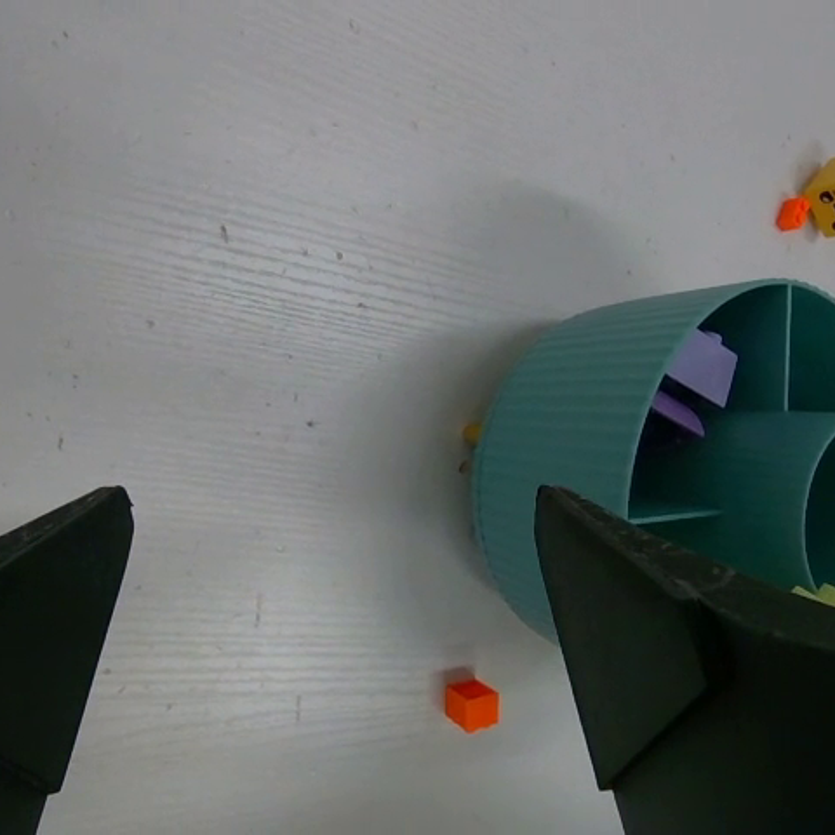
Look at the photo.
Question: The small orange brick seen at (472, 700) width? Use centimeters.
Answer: 2.1 centimeters

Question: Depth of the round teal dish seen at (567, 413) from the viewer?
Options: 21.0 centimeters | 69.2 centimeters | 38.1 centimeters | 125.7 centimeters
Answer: 21.0 centimeters

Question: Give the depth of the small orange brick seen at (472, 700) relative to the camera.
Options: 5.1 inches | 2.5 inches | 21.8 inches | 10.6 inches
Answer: 10.6 inches

